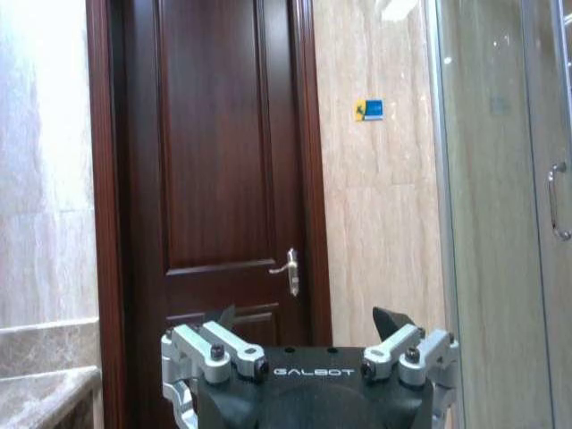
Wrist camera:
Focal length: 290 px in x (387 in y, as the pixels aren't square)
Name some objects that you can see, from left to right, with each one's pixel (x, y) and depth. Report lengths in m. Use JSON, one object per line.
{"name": "dark brown wooden door", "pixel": [215, 207], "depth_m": 1.158}
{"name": "blue and yellow sticker", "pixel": [365, 110], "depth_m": 1.185}
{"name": "glass shower door", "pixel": [505, 113], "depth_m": 0.941}

